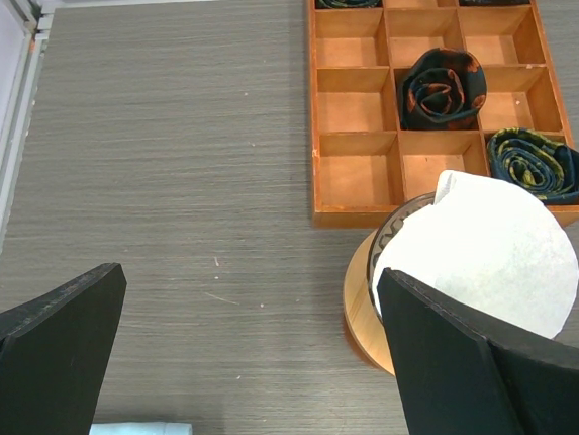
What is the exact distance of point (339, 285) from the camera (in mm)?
450

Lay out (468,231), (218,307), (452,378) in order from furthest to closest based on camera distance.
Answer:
(218,307) > (468,231) > (452,378)

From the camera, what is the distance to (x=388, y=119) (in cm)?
49.4

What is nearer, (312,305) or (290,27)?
(312,305)

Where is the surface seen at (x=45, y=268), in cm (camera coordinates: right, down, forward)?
(-26.4, 5.5, 45.2)

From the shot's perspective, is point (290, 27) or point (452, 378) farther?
point (290, 27)

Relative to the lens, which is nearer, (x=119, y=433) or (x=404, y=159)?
(x=119, y=433)

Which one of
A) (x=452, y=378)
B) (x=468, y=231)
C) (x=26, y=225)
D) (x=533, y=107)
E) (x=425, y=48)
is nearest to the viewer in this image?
(x=452, y=378)

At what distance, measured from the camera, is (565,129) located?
46.4cm

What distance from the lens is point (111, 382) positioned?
41.1 centimetres

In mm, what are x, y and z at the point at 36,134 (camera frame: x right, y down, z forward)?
(-311, -103, 514)

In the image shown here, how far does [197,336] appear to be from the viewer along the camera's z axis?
42.9 centimetres

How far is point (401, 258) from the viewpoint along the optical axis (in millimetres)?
244

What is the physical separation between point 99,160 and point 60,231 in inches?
3.72

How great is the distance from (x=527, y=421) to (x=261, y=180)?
434 millimetres

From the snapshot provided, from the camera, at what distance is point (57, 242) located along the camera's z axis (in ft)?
1.520

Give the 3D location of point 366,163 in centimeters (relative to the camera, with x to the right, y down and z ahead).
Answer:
(8.5, -6.0, 49.8)

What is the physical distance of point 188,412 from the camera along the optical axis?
40.3cm

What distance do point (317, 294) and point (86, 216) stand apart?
270 millimetres

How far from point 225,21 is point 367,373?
466 mm

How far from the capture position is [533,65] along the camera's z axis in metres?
0.496

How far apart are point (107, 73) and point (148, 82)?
0.057 metres
